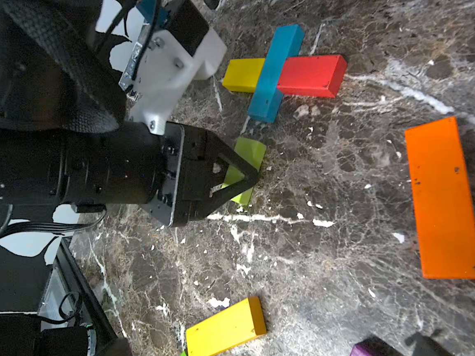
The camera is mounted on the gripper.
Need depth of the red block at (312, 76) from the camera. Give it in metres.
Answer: Looks like 0.243 m.
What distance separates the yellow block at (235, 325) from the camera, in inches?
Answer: Maybe 9.4 in.
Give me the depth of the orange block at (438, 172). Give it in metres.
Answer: It's roughly 0.166 m from the lens.
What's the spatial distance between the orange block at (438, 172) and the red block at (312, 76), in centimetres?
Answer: It comes to 13.0 cm.
